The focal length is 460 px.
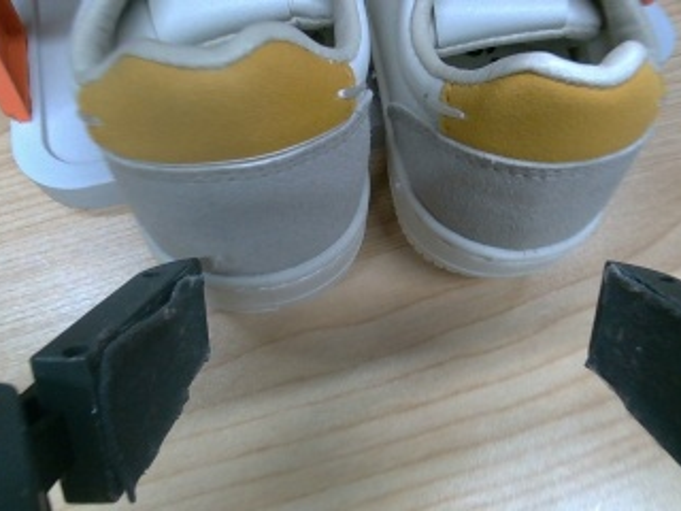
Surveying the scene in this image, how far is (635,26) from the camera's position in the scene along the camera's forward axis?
3.90 inches

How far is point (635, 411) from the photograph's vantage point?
0.080m

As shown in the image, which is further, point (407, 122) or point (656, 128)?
point (656, 128)

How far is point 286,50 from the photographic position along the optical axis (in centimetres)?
7.4

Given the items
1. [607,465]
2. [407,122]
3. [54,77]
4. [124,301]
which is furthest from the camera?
[54,77]

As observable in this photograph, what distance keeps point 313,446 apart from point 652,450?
98 millimetres

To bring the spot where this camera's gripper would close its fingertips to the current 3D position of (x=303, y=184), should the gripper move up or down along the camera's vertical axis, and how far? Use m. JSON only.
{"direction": "up", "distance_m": 0.022}

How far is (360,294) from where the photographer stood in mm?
145

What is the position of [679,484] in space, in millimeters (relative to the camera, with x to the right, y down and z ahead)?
(96, 65, 126)

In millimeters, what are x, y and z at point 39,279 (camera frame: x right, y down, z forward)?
(-93, 8, 145)

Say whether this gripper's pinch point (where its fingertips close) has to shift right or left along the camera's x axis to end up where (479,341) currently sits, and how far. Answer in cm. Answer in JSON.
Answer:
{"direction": "right", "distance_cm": 2.9}

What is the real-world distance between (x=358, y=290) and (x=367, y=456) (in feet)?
0.159

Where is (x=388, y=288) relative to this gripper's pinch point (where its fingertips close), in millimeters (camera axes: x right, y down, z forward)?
(2, 3, 33)

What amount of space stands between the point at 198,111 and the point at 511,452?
11.9 cm

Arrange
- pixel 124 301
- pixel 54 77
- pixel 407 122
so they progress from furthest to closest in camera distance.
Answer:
pixel 54 77 > pixel 407 122 > pixel 124 301

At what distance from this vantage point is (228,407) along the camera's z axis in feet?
0.435

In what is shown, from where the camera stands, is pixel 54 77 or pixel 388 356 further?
pixel 54 77

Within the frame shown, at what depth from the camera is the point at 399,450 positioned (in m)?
0.129

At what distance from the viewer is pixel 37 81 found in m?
0.160

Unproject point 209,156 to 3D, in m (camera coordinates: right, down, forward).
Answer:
(-0.023, -0.018, 0.083)

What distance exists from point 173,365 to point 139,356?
0.011m

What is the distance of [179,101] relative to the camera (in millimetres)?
75

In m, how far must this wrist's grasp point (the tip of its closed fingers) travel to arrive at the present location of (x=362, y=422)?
0.045

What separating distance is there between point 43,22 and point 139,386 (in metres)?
0.165

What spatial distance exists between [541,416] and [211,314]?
10.3 centimetres

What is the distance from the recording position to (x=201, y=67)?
0.236 feet

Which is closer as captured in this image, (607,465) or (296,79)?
(296,79)
